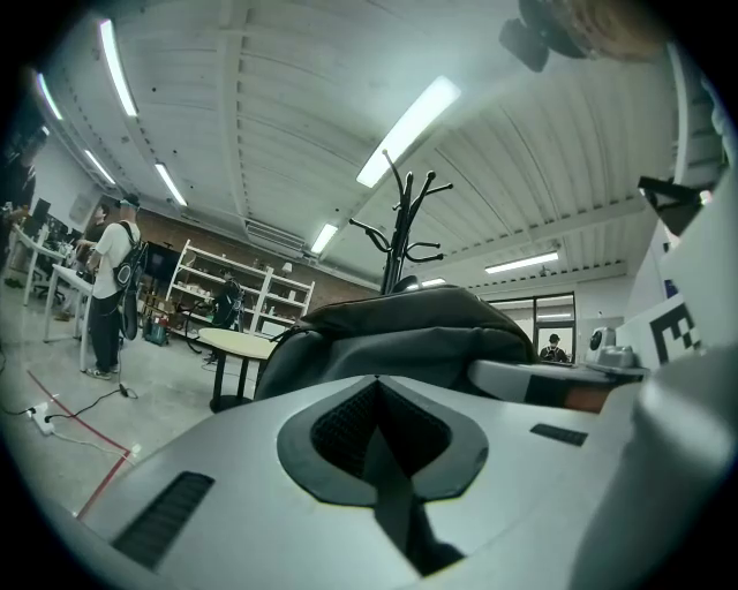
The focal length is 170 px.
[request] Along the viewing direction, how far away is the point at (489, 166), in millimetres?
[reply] 1291 mm
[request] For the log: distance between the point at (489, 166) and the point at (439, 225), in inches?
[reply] 44.7 in
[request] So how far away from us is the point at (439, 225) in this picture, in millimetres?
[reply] 2394 mm
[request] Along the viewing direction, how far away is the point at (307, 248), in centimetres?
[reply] 377.9 cm
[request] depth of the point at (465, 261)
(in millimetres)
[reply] 2989 mm
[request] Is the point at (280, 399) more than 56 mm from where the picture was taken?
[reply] Yes
